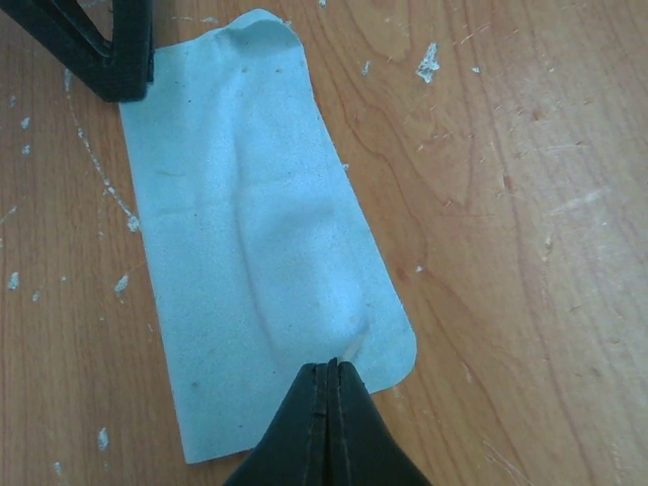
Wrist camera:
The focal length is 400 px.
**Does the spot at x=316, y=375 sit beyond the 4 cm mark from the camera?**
Yep.

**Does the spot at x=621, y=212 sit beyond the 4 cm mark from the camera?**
Yep.

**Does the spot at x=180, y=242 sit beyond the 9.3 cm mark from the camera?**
Yep.

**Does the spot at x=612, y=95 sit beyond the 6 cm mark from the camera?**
Yep.

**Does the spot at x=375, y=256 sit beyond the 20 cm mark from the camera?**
Nope.

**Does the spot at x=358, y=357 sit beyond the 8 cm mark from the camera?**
Yep.

